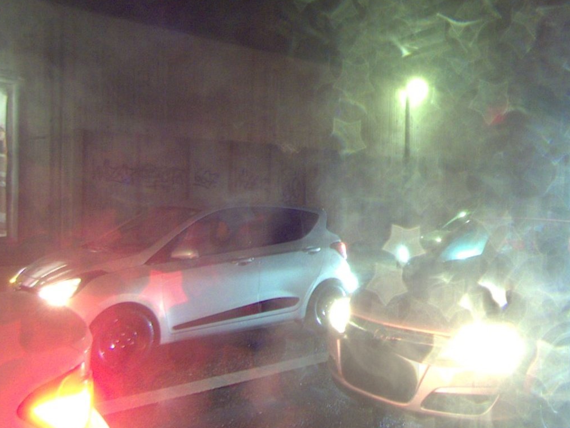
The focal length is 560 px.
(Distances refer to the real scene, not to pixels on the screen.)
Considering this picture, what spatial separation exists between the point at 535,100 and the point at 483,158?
15.5ft

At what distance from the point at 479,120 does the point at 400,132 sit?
13.6 ft

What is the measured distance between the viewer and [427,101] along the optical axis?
16.9m

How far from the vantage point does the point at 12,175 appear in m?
10.1

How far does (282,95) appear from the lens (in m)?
13.6

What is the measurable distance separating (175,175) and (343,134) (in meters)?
4.88

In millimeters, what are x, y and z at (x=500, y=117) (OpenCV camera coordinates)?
(7687, -3309, 19294)

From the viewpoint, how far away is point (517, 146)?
20036 millimetres

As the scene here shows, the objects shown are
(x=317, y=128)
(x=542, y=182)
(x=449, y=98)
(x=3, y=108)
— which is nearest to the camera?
(x=3, y=108)

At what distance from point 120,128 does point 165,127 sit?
0.93 meters

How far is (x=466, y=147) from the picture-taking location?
18103mm

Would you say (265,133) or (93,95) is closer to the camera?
(93,95)

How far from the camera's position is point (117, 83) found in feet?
36.9

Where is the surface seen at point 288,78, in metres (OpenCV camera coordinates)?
(0.12, -3.18, 13.66)

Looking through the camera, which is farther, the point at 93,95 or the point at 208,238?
the point at 93,95

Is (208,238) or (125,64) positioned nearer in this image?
(208,238)

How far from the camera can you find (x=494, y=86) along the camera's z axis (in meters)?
19.0

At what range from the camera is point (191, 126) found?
40.0 feet

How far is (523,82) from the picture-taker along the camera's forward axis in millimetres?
17879

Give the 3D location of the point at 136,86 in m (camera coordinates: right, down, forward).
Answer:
(-2.93, -2.46, 11.48)

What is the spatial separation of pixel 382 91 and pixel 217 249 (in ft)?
35.4

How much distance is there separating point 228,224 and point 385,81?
10.9 metres

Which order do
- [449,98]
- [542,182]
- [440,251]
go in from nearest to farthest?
1. [440,251]
2. [449,98]
3. [542,182]
